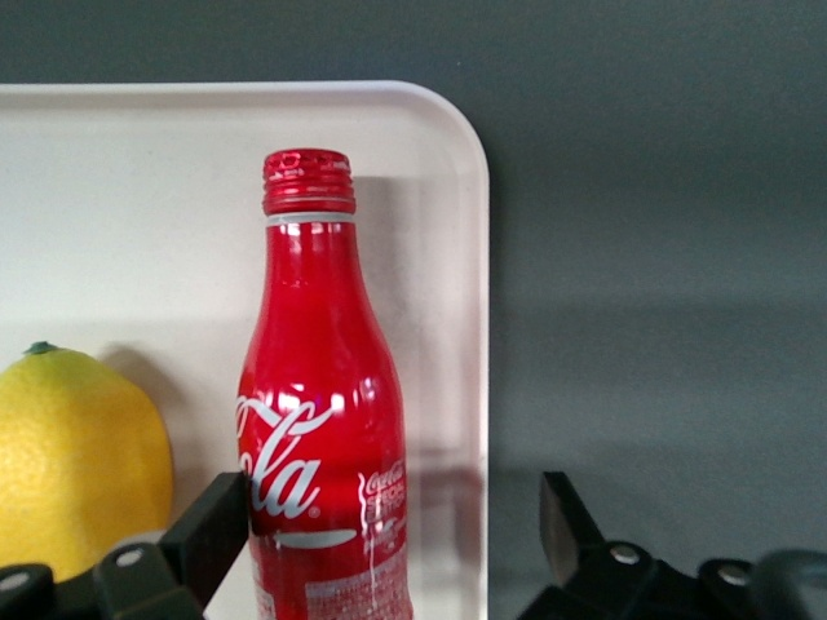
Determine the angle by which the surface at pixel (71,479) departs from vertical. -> 37°
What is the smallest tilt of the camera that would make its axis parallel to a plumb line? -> 4°
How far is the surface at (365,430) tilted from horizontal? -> 35°
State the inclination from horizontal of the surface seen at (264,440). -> 24°
